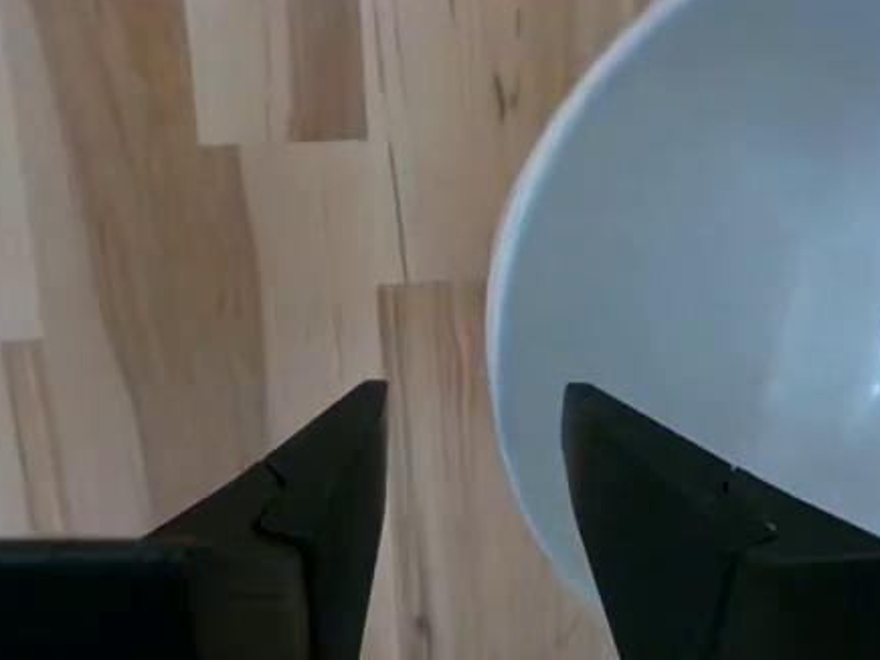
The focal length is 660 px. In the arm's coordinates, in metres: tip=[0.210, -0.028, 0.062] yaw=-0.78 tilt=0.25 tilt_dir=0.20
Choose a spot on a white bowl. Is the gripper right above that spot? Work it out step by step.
White bowl: pixel (783, 245)
Going straight down, the gripper lands at: (423, 328)
Offset right in the picture: about 0.105 m
Offset up in the picture: about 0.023 m
Picture right, in the arm's axes = (cos(yaw), sin(yaw)) = (cos(-0.78), sin(-0.78)) = (0.711, -0.703)
Picture up, in the arm's axes = (-sin(yaw), cos(yaw)) = (0.703, 0.711)
Move = offset right * picture right + offset up * picture up = 0.105 * (0.711, -0.703) + 0.023 * (0.703, 0.711) = (0.091, -0.057) m
Goal = tip + move = (0.210, -0.028) + (0.091, -0.057) = (0.301, -0.085) m
Length of the move = sqrt(0.091^2 + (-0.057)^2) = 0.107 m
Lined up (within 0.02 m)? 0.107 >= 0.02, so no
